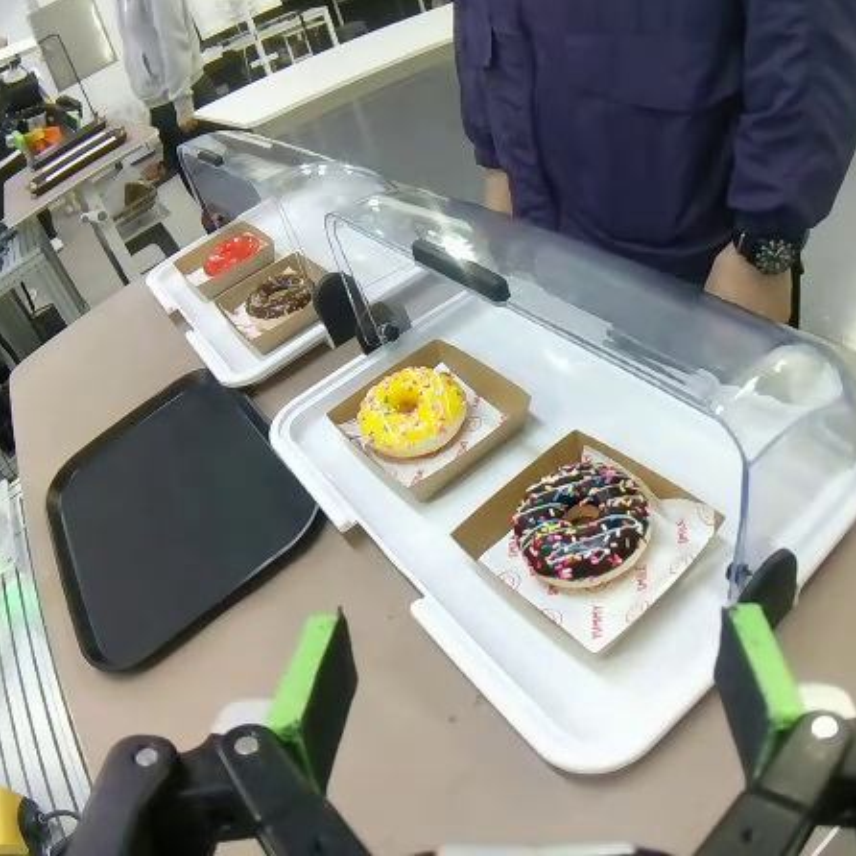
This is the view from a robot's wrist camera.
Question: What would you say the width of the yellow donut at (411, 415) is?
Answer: 90 mm or so.

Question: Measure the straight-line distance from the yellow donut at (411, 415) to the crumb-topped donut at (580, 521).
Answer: Around 179 mm.

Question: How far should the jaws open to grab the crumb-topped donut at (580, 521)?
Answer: Best guess: 90 mm.

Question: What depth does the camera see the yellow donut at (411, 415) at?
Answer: 566 mm.

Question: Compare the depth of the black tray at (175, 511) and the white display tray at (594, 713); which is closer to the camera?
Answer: The white display tray, I think.

